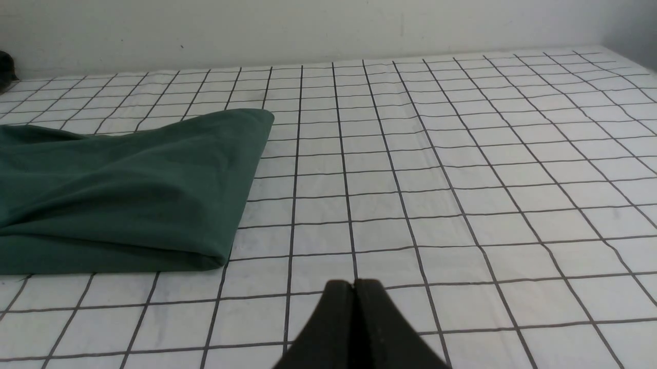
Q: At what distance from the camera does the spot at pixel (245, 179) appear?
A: Somewhere near 41.3 centimetres.
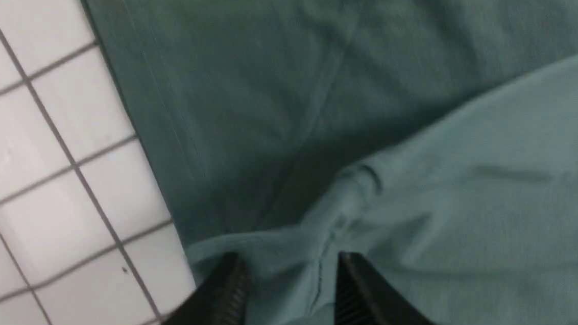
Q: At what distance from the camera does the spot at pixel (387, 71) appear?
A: Somewhere near 18.9 centimetres.
